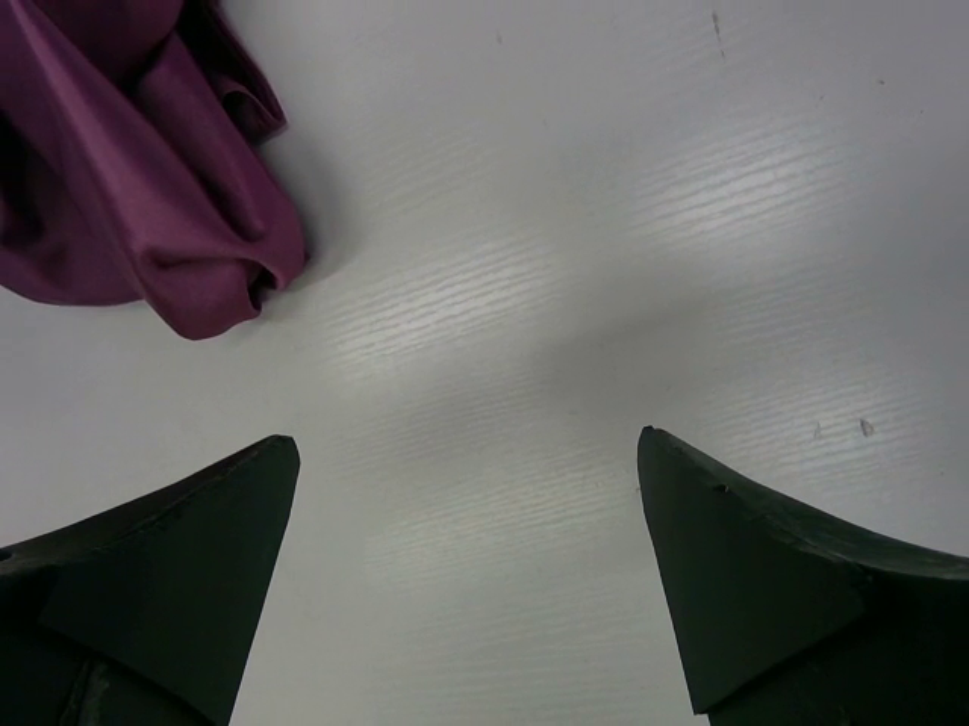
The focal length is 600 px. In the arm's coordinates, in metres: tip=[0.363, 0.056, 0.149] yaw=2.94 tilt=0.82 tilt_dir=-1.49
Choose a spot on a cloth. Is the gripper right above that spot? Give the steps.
Cloth: at (121, 197)
Where the gripper would land: (556, 383)
Error right in the picture ~ -0.148 m
Error up in the picture ~ 0.077 m
Picture right, in the arm's axes = (cos(yaw), sin(yaw)) = (cos(2.94), sin(2.94)) = (-0.980, 0.200)
Picture up, in the arm's axes = (-sin(yaw), cos(yaw)) = (-0.200, -0.980)
Move = error right * picture right + error up * picture up = -0.148 * (-0.980, 0.200) + 0.077 * (-0.200, -0.980) = (0.130, -0.105) m
Goal = tip + move = (0.363, 0.056) + (0.130, -0.105) = (0.493, -0.049) m
Distance to move = sqrt(0.130**2 + (-0.105)**2) = 0.167 m
Lined up (within 0.02 m)? 0.167 >= 0.02, so no
